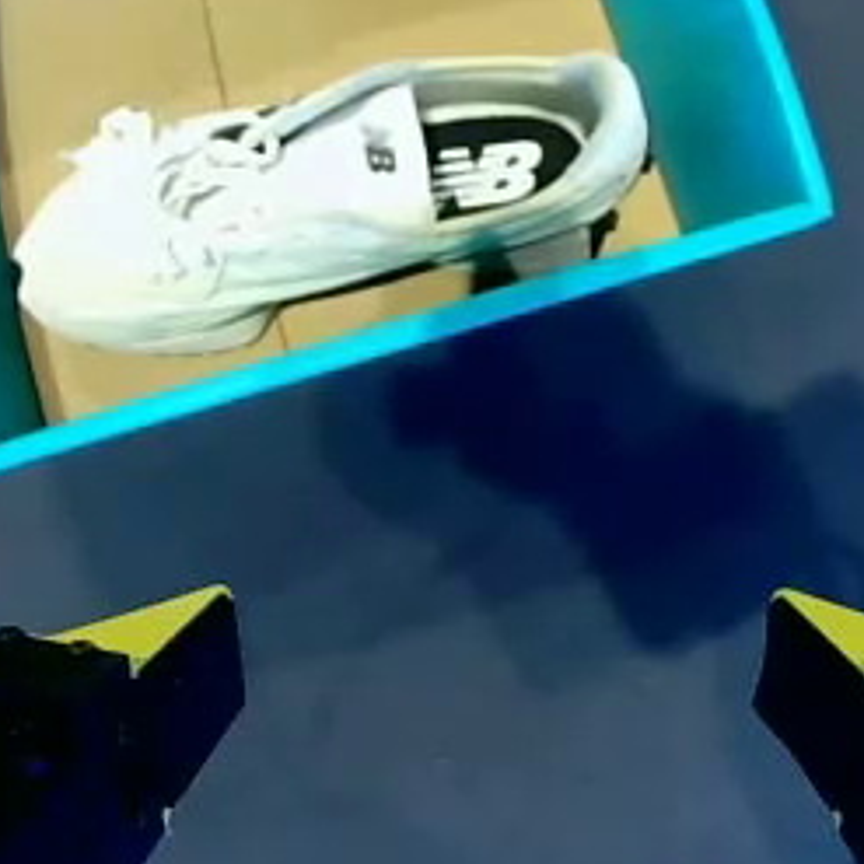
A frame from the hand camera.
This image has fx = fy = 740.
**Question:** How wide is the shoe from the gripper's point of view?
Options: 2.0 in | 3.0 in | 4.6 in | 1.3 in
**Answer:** 3.0 in

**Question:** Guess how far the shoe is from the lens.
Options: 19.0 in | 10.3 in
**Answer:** 10.3 in

